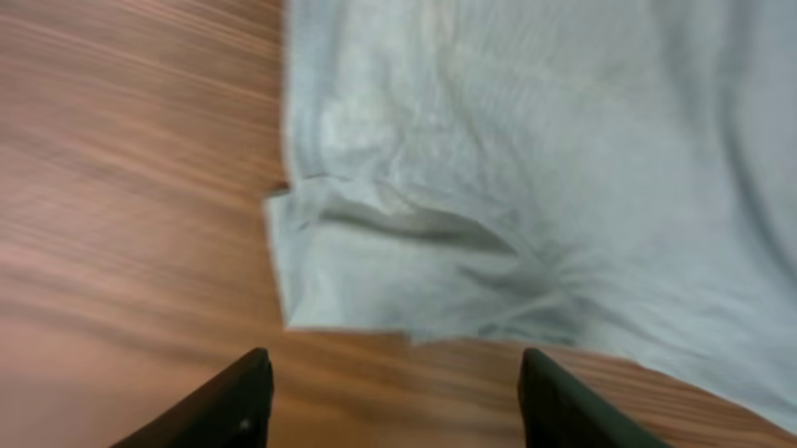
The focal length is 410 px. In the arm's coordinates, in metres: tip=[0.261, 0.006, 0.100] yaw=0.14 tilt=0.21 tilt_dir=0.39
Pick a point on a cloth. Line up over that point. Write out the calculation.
Cloth: pixel (541, 143)
Going straight down, the gripper lands at: (349, 199)
Error right in the picture ~ 0.102 m
Error up in the picture ~ 0.025 m
Picture right, in the arm's axes = (cos(yaw), sin(yaw)) = (cos(0.14), sin(0.14)) = (0.990, 0.140)
Picture up, in the arm's axes = (-sin(yaw), cos(yaw)) = (-0.140, 0.990)
Move = error right * picture right + error up * picture up = 0.102 * (0.990, 0.140) + 0.025 * (-0.140, 0.990) = (0.097, 0.039) m
Target = tip + move = (0.261, 0.006) + (0.097, 0.039) = (0.358, 0.045) m
Distance to move = sqrt(0.097**2 + 0.039**2) = 0.105 m
Already lined up (within 0.02 m)? 0.105 >= 0.02, so no
